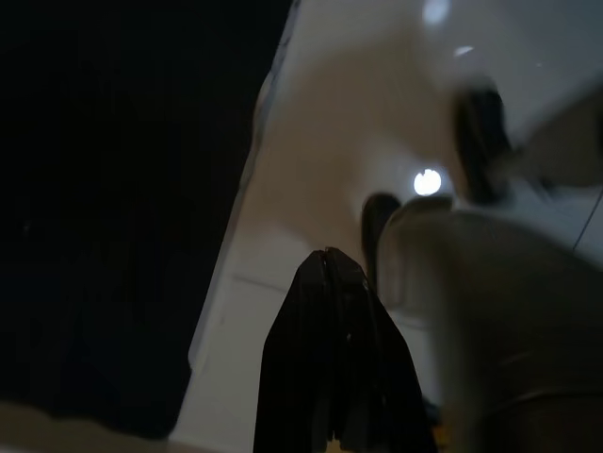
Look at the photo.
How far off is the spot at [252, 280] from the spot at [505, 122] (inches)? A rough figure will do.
about 19 inches
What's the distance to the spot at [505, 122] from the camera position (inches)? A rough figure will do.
about 23 inches
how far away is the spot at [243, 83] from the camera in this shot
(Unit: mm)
about 531 millimeters
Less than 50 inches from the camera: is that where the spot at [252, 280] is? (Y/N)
Y
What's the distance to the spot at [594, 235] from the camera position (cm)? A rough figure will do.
about 63 centimeters
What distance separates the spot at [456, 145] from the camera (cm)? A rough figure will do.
about 60 centimeters
